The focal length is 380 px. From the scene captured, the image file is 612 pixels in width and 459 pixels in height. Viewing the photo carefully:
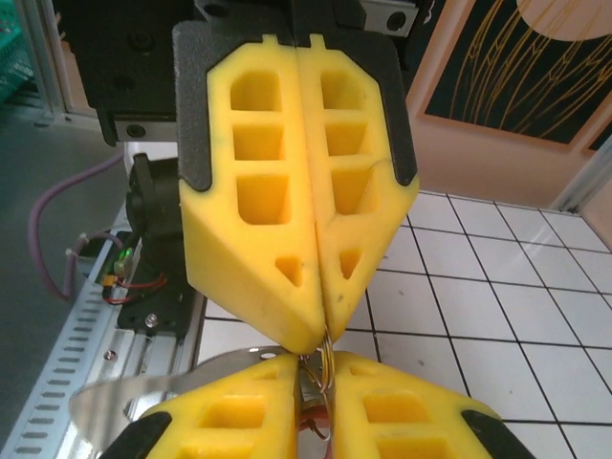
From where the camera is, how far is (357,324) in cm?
45.4

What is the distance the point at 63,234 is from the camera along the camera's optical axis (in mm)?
452

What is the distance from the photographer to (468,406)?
0.064 m

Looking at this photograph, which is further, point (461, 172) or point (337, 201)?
point (461, 172)

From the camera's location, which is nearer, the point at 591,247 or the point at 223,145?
the point at 223,145

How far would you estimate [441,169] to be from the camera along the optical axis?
0.749 m

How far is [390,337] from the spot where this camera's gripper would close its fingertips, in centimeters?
38.3

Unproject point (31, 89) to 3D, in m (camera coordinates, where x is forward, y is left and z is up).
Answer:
(0.650, 0.478, 0.251)

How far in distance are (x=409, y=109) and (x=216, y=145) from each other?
66.1 cm

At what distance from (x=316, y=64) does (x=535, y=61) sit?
70.0cm

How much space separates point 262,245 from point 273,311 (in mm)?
14

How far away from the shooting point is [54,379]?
33.9 cm

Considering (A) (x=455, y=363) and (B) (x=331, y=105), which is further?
(A) (x=455, y=363)

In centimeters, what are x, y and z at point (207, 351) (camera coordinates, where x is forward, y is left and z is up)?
(38.9, 10.2, -12.2)

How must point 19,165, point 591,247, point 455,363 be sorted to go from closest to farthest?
point 455,363, point 19,165, point 591,247

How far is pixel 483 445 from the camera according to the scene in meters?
0.054

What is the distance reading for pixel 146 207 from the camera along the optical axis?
341 millimetres

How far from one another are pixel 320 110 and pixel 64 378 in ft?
1.243

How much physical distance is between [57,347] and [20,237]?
16.1 cm

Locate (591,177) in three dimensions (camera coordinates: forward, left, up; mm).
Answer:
(765, -584, 115)

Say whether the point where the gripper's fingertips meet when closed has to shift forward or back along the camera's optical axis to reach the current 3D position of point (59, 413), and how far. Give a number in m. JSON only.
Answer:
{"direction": "forward", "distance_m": 0.228}

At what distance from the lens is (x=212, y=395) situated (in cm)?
7.0

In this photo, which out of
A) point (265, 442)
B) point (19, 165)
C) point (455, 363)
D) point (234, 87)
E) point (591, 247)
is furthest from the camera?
point (591, 247)

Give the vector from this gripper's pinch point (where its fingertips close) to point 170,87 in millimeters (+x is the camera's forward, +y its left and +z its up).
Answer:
(17, 42, 77)

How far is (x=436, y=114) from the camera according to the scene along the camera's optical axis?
67.5 cm

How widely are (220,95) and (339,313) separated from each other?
0.160ft

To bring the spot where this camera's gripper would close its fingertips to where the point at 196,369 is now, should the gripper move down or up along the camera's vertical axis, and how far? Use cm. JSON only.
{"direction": "down", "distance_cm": 9.9}
